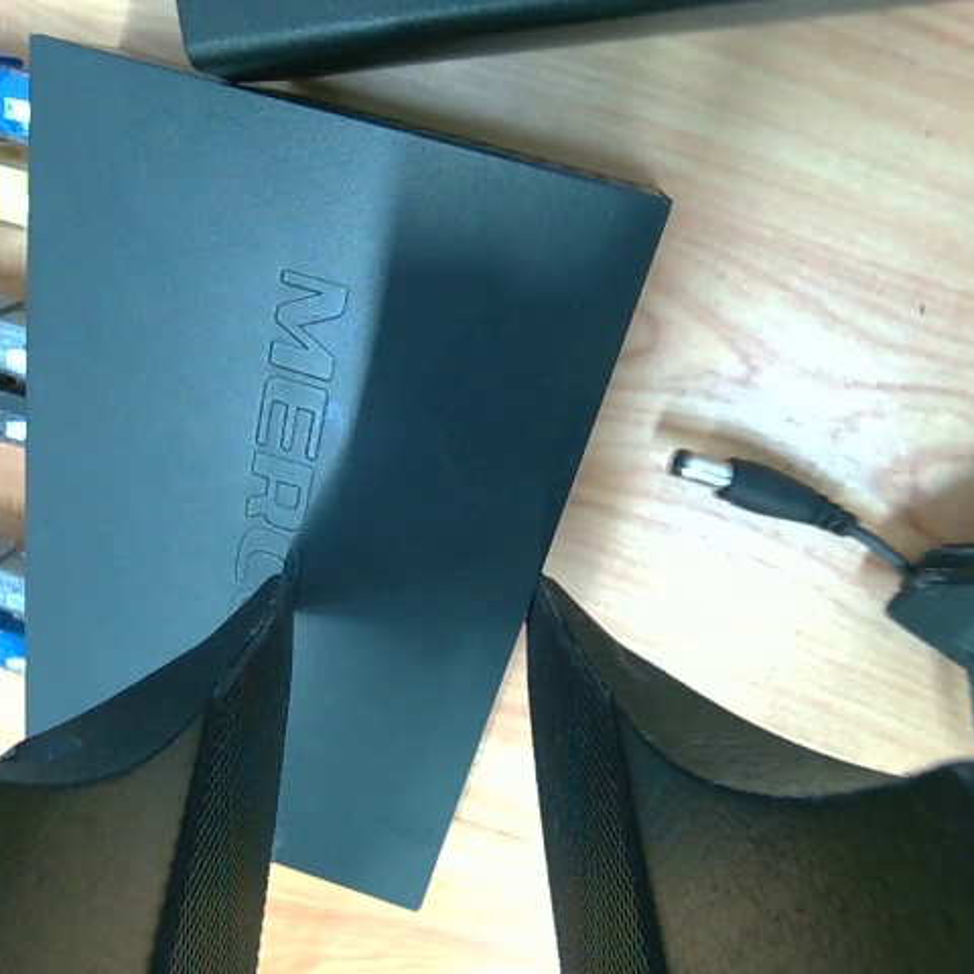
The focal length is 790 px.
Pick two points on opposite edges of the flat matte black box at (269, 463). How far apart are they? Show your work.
True size ~ 9.6 cm
Endpoints: (28, 383), (544, 555)
Size in the image = sqrt((544 - 28)**2 + (555 - 383)**2) = 544 px
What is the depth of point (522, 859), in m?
0.202
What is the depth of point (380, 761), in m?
0.164
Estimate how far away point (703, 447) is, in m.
0.149
